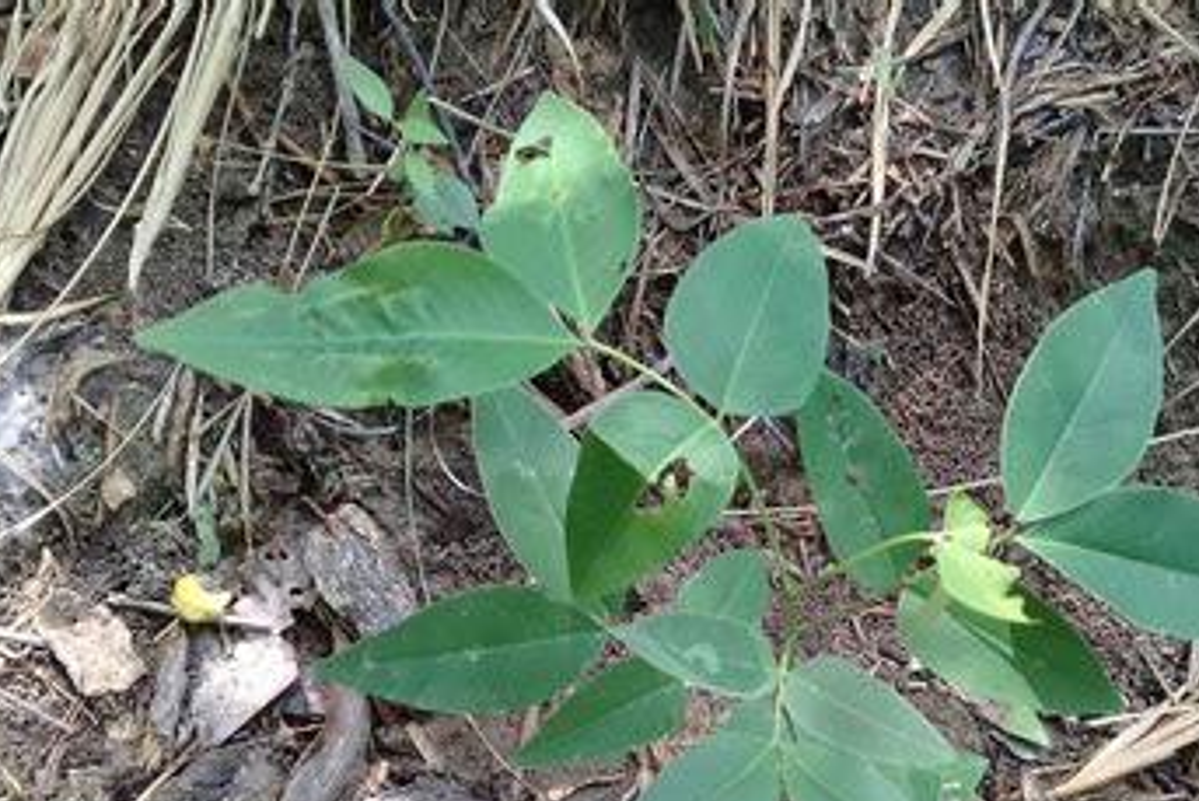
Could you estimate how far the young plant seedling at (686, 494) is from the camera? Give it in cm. Looks like 39.4 cm.
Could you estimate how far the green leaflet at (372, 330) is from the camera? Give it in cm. Looks like 37.6 cm.
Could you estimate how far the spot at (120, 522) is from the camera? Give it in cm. Looks like 51.7 cm.
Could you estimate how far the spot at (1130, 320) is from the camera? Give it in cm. Looks like 41.6 cm.
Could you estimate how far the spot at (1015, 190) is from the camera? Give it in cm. Looks like 57.8 cm.
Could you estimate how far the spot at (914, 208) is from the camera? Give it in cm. Looks like 57.0 cm.
